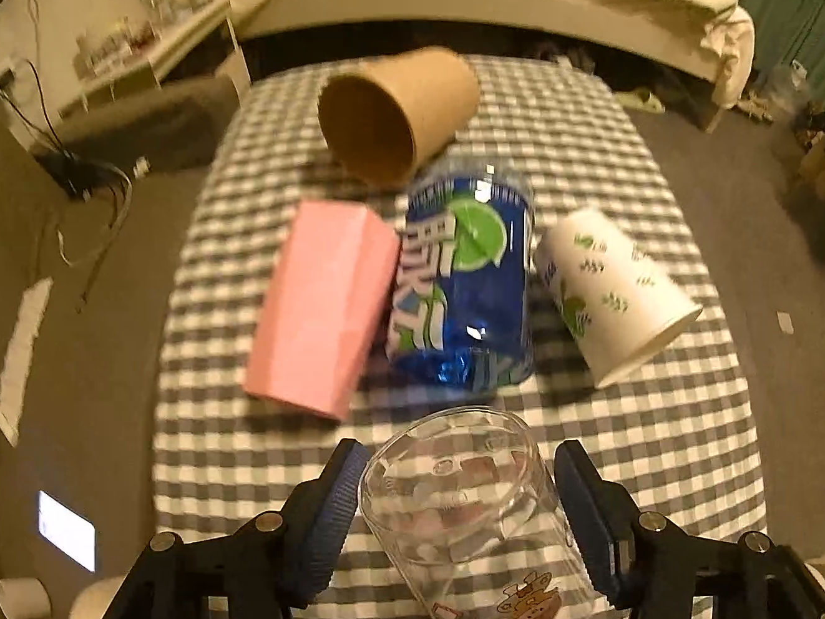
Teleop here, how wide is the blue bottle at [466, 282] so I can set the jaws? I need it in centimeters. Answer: The blue bottle at [466, 282]: about 6.0 centimeters.
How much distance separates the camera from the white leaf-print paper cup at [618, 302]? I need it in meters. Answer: Roughly 0.167 meters.
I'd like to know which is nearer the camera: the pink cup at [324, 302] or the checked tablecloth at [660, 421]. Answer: The pink cup, by the look of it.
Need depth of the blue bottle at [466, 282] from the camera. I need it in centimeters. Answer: Around 15.4 centimeters.
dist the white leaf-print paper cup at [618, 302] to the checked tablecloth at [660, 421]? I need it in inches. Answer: Estimated: 3.6 inches.
